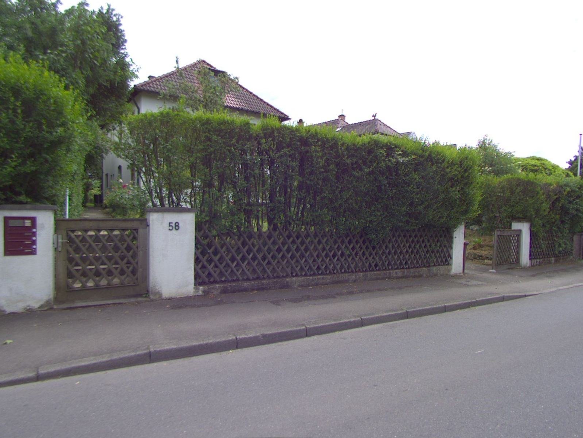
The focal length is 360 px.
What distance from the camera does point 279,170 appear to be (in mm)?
6383

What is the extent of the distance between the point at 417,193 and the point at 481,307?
2.69 m

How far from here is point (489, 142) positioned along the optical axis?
16.1 meters

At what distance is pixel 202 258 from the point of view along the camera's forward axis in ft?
19.4

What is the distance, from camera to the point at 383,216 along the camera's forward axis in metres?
8.36

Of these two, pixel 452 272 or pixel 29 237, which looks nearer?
pixel 29 237

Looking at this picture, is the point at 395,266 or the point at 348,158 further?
the point at 395,266

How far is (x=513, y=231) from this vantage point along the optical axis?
12048mm

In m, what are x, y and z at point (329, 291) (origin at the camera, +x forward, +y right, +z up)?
(7.44, 0.77, -1.43)

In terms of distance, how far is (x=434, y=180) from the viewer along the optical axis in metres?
8.75

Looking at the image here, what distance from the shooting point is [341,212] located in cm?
859

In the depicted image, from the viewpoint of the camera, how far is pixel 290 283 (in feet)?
23.2

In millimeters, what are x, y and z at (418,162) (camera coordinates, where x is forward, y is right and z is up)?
(8485, 2936, 1269)

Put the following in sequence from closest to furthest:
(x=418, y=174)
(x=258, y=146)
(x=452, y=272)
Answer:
1. (x=258, y=146)
2. (x=418, y=174)
3. (x=452, y=272)

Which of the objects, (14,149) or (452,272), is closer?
(14,149)

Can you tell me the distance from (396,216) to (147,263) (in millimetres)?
5417

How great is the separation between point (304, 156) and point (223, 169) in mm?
1504

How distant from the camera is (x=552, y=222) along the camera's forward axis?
13742 millimetres

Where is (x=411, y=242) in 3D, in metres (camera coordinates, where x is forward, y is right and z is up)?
(8.94, 2.95, -0.55)

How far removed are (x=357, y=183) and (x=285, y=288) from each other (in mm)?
2483

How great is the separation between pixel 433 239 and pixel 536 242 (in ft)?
19.9

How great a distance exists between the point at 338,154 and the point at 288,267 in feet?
7.50

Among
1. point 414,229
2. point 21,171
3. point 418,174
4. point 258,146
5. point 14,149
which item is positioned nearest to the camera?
point 21,171
